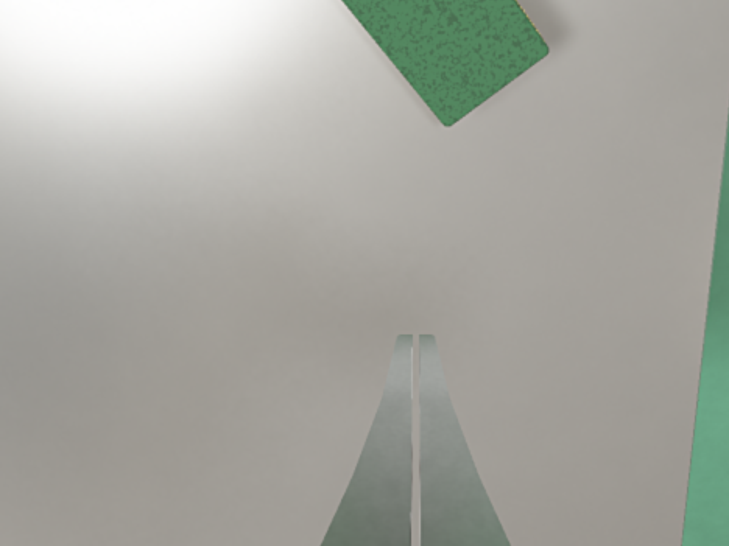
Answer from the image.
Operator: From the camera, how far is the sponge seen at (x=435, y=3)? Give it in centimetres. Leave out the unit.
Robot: 34.0
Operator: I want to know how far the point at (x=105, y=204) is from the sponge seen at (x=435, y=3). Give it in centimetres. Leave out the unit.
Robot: 24.4
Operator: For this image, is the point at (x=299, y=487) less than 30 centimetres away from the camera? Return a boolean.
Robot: false
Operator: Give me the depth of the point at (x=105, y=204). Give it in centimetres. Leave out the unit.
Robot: 45.2
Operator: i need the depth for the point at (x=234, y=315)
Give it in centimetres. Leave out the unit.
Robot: 49.2
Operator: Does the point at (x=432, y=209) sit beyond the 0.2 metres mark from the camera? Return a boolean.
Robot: true
